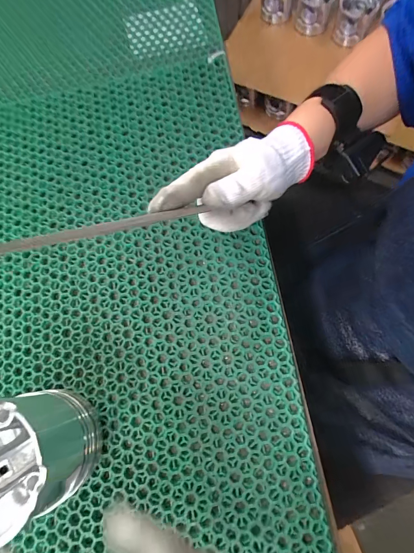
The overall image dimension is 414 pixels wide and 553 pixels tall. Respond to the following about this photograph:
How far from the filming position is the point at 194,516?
0.251 meters

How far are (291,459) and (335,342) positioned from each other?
20.4 cm

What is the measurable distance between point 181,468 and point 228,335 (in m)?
0.127

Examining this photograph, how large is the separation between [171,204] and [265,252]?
0.126 meters

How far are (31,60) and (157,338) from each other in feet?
1.337

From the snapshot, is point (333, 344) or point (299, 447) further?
point (333, 344)

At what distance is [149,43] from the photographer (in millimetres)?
407

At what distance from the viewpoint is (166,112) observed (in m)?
0.369

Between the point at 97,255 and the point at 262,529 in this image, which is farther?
the point at 97,255

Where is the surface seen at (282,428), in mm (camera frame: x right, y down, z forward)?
(69, 140, 263)

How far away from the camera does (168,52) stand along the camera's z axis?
0.402 m

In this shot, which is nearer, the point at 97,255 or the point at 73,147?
the point at 97,255

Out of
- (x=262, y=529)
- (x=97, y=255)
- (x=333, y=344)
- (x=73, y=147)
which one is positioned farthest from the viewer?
(x=333, y=344)

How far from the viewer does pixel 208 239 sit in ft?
1.053

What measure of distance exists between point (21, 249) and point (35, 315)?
0.077 meters

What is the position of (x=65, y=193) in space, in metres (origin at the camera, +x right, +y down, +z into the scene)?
(-0.161, -0.092, 0.352)

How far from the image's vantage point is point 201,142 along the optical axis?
1.155 ft

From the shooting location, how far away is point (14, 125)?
38.6 centimetres

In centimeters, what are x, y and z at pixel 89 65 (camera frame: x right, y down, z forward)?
(-15.1, -27.0, 40.2)

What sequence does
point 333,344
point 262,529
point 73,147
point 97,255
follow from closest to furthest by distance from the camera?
point 262,529 < point 97,255 < point 73,147 < point 333,344

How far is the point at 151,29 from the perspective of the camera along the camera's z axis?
42.0cm

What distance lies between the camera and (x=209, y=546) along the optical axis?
0.801 ft

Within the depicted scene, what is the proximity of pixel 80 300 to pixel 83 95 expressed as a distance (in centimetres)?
26.0
